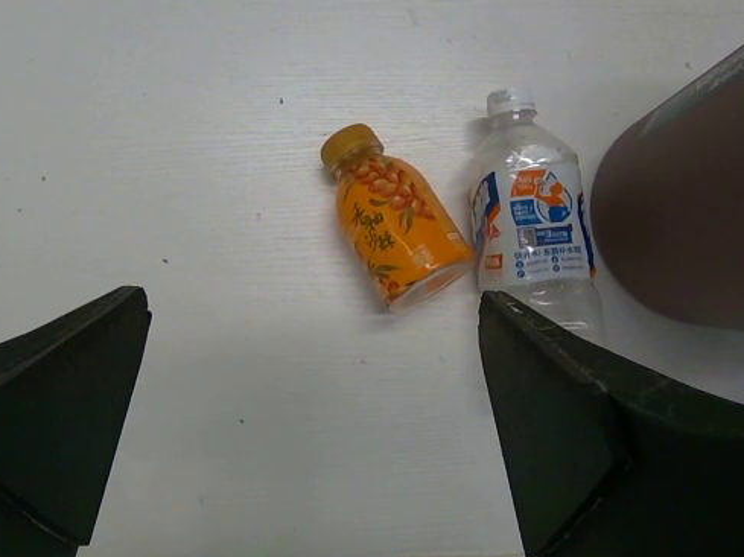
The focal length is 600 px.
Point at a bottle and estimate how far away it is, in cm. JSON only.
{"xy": [411, 247], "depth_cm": 34.5}
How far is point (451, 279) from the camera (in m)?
0.377
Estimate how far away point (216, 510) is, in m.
0.393
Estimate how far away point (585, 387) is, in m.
0.087
